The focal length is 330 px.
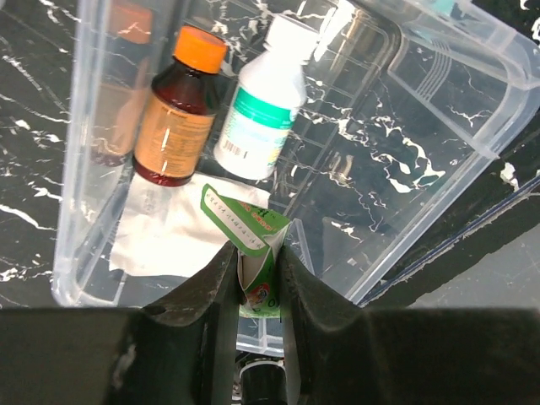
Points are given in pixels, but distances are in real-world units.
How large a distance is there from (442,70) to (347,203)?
14.8 cm

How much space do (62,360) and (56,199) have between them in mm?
305

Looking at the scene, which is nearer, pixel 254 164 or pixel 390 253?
pixel 390 253

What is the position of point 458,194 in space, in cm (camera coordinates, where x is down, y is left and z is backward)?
(-0.5, -8.8, -14.9)

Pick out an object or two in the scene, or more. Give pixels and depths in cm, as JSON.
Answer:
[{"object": "small green-and-white carton", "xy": [251, 228], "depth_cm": 12.1}]

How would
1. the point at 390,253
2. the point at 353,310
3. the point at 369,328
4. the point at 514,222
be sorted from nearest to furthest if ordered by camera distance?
the point at 369,328
the point at 353,310
the point at 390,253
the point at 514,222

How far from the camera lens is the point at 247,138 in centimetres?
21.3

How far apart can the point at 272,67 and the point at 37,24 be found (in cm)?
15.3

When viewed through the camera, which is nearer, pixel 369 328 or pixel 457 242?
pixel 369 328

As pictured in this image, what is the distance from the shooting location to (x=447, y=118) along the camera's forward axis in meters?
0.165

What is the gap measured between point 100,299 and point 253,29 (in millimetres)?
192

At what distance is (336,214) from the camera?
0.313m

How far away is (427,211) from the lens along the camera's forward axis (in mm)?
157

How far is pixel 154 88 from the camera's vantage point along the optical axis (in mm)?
200

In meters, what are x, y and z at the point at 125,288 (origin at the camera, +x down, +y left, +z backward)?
(0.052, 0.087, -0.207)

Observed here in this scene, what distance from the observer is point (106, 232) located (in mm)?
217

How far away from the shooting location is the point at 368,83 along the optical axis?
24.0 cm

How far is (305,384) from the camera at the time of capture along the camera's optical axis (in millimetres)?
64
